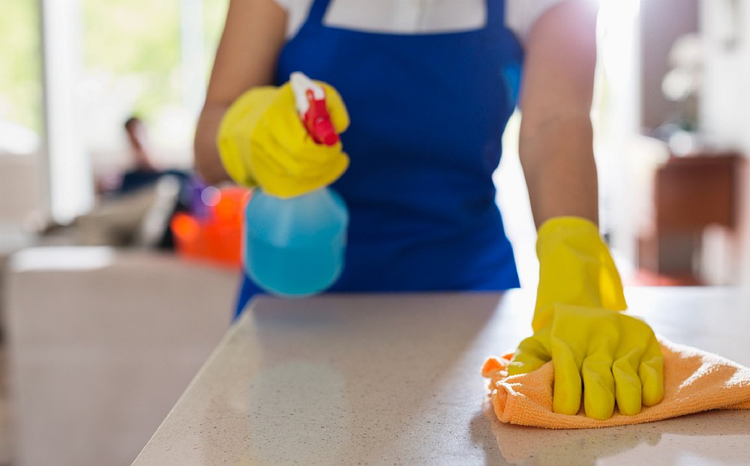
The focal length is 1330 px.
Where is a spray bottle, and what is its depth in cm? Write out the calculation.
Pixel: (298, 221)
Edge pixels: (287, 296), (316, 85)
Span in pixels = sqrt((316 - 287)^2 + (296 - 85)^2) = 213 px
Real span ≈ 24.5 cm
Distance = focal length * real span / span in pixels = 1330 * 24.5 / 213 = 153.0 cm
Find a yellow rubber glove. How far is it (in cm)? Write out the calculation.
Pixel: (588, 328)
Edge pixels: (552, 219), (621, 412)
Span in pixels = sqrt((621 - 552)^2 + (412 - 219)^2) = 205 px
Real span ≈ 18.9 cm
Distance = focal length * real span / span in pixels = 1330 * 18.9 / 205 = 122.6 cm
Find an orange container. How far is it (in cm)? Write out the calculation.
Pixel: (214, 230)
Edge pixels: (184, 258), (250, 194)
Span in pixels = sqrt((250 - 184)^2 + (258 - 194)^2) = 92 px
Real span ≈ 21.1 cm
Distance = focal length * real span / span in pixels = 1330 * 21.1 / 92 = 305.0 cm
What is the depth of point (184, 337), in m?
2.922
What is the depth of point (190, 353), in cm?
293.3
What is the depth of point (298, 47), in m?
1.708
